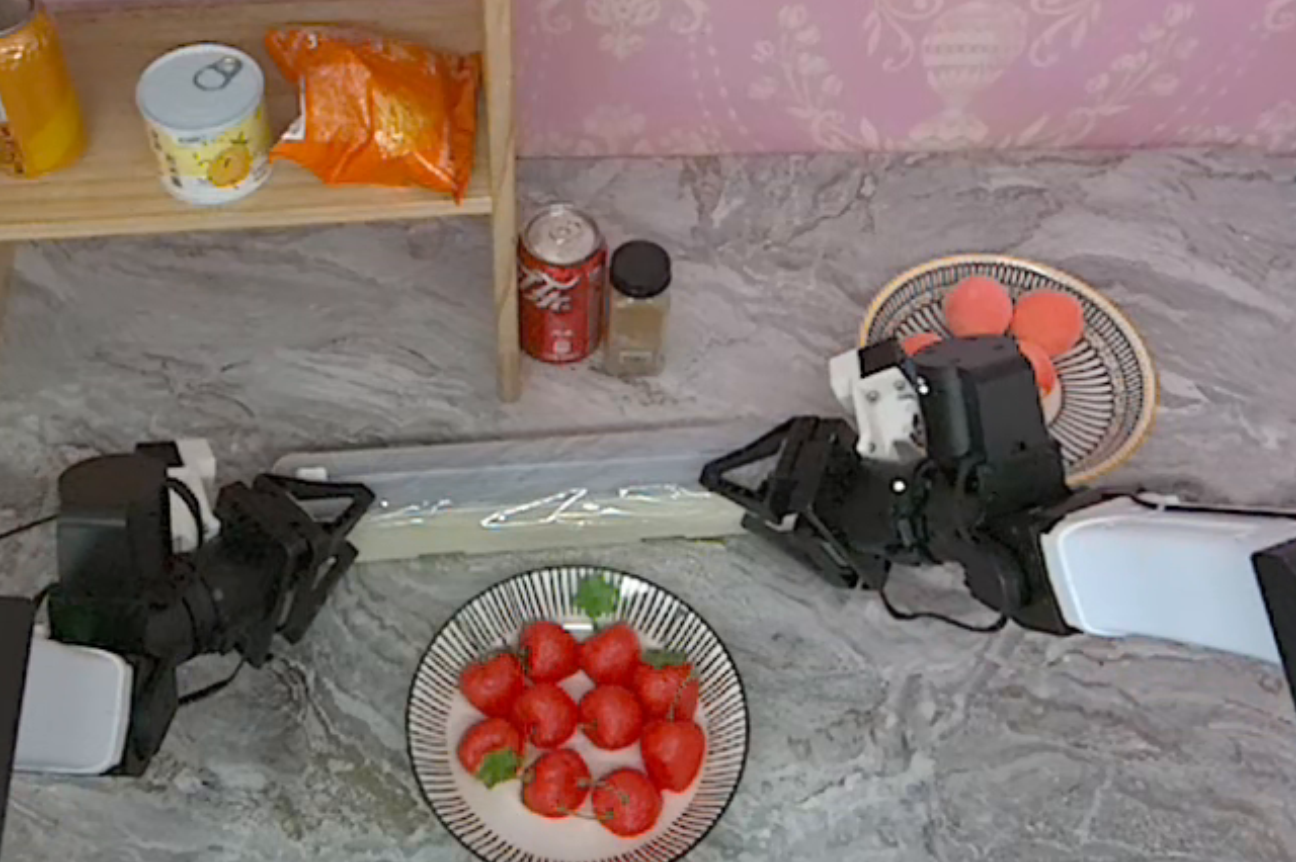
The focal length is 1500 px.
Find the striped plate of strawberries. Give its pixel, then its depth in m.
(499, 828), 0.872 m
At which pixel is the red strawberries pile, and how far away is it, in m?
(608, 723), 0.893 m
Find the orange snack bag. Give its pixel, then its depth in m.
(369, 114), 0.900 m
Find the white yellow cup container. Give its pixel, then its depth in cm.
(209, 116), 88.0 cm
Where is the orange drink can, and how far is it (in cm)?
(17, 67), 85.2 cm
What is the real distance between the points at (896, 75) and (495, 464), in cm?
47.7
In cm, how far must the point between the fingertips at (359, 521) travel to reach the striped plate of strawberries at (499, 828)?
21.0
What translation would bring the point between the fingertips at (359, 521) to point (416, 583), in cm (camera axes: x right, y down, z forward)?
3.4, 4.6, 3.0
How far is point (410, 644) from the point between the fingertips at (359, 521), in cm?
8.6
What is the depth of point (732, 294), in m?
1.153
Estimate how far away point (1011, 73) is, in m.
1.192
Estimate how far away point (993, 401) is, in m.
0.789
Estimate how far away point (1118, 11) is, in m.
1.154
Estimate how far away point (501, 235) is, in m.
0.939
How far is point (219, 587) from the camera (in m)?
0.847
